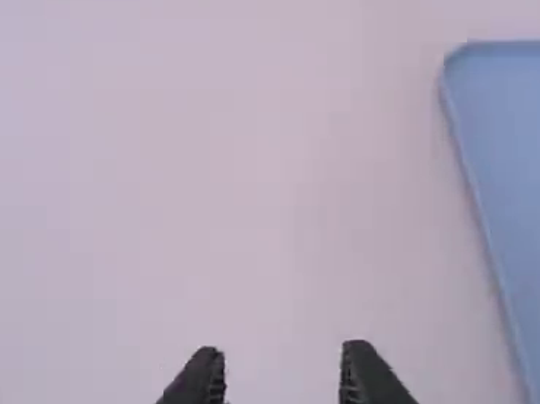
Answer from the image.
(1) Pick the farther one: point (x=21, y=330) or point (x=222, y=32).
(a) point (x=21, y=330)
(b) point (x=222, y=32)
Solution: b
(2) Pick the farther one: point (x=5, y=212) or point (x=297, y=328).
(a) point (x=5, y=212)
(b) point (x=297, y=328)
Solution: a
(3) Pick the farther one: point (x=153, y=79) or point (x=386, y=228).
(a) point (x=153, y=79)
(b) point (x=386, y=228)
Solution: a
